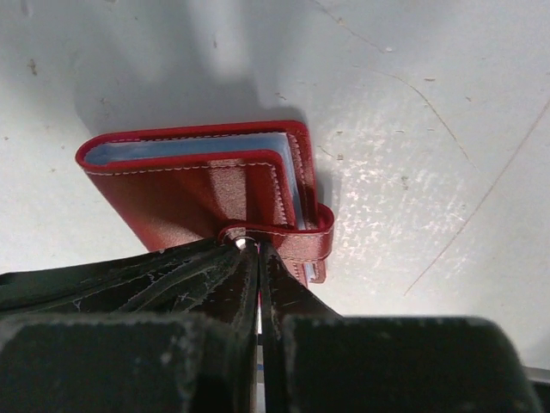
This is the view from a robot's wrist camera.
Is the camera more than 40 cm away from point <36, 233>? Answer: no
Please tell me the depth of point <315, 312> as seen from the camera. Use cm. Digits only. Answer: 8.2
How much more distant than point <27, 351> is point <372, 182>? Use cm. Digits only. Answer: 10.3
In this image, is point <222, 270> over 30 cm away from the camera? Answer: no
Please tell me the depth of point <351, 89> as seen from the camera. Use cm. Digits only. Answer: 10.5
